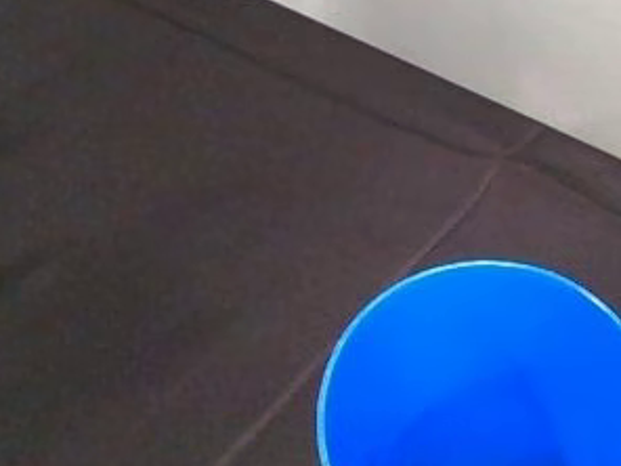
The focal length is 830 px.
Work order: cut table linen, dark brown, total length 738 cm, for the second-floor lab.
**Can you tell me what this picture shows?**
It shows a round, bright blue object that looks like a cup or bowl, partly cut off by the frame, on a dark creased cloth with a pale area in the upper right corner.

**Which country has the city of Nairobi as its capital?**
Nairobi is the capital of Kenya.

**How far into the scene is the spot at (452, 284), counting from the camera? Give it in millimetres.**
164

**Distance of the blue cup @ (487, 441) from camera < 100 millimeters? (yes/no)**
No.

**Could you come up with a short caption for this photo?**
A bright blue round object rests on a dark, creased cloth.

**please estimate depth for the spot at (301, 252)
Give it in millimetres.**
406

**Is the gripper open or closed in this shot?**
No gripper fingers are visible here, so I can't tell whether it's open or closed.

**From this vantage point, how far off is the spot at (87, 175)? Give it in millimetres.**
461

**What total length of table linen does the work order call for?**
The work order calls for 738 cm of table linen.

